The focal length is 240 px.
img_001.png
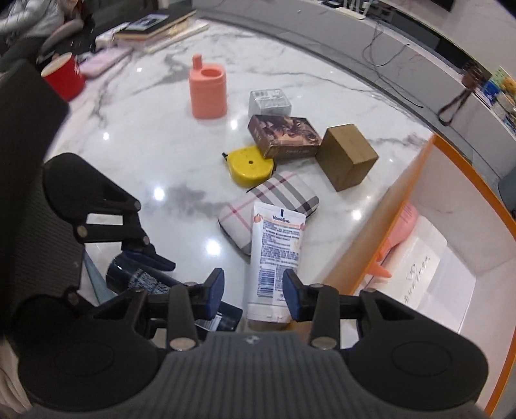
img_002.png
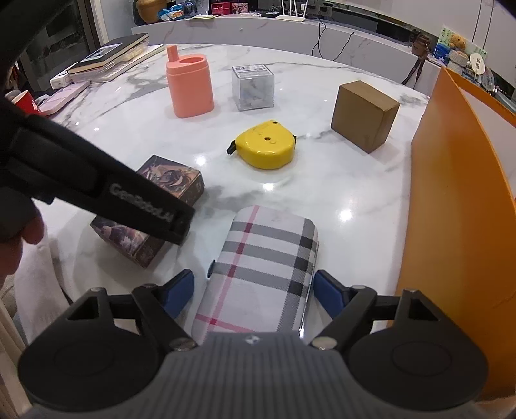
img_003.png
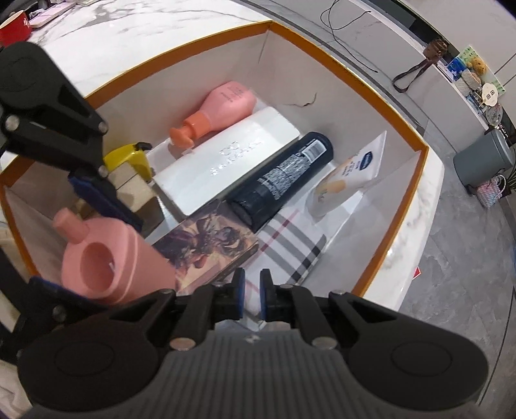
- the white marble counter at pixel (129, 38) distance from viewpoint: 294 millimetres.
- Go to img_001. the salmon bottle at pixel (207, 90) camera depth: 298 millimetres.
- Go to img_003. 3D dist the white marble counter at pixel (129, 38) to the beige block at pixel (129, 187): 338 millimetres.
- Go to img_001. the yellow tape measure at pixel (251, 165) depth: 280 millimetres.
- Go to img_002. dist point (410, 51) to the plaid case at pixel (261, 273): 1723 millimetres.
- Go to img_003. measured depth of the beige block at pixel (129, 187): 172 millimetres.
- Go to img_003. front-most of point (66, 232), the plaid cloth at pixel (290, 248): Point (66, 232).
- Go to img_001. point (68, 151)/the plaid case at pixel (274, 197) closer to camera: The plaid case at pixel (274, 197).
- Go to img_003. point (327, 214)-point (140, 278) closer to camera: Point (140, 278).
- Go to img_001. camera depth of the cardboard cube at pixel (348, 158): 250 millimetres.
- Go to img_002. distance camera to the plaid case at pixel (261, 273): 132 millimetres.
